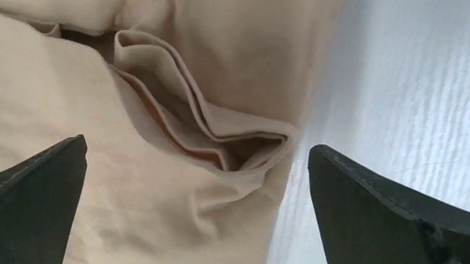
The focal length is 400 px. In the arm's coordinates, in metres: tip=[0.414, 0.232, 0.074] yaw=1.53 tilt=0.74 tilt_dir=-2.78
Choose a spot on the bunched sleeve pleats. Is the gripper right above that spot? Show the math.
Bunched sleeve pleats: pixel (215, 132)
Going straight down, the gripper lands at: (218, 131)
Gap right in the image ≈ -0.001 m
Gap up in the image ≈ 0.000 m
Image right, in the arm's axes = (cos(yaw), sin(yaw)) = (cos(1.53), sin(1.53)) = (0.041, 0.999)
Image up, in the arm's axes = (-sin(yaw), cos(yaw)) = (-0.999, 0.041)
Move = gap right * image right + gap up * image up = -0.001 * (0.041, 0.999) + 0.000 * (-0.999, 0.041) = (0.000, -0.001) m
Goal = tip + move = (0.414, 0.232) + (0.000, -0.001) = (0.414, 0.231) m
Length of the move = sqrt(0.000^2 + (-0.001)^2) = 0.001 m
Lined up (within 0.02 m)? 0.001 < 0.02, so yes
